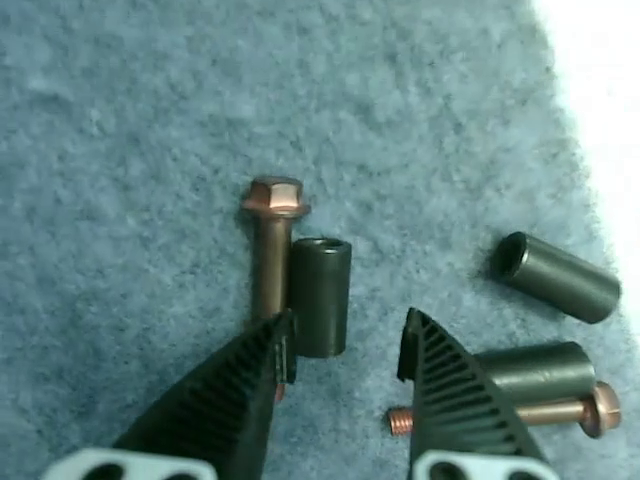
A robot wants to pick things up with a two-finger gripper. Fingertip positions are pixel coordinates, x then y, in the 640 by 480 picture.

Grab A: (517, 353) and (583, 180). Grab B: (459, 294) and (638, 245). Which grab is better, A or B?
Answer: B

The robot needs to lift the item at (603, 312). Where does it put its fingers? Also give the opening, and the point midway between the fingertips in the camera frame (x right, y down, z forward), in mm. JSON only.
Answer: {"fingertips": [[469, 247], [625, 298]], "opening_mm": 56, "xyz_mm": [70, 10, 146]}

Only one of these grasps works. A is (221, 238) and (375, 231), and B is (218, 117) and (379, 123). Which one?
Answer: A

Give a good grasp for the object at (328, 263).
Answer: [[271, 148], [332, 367]]

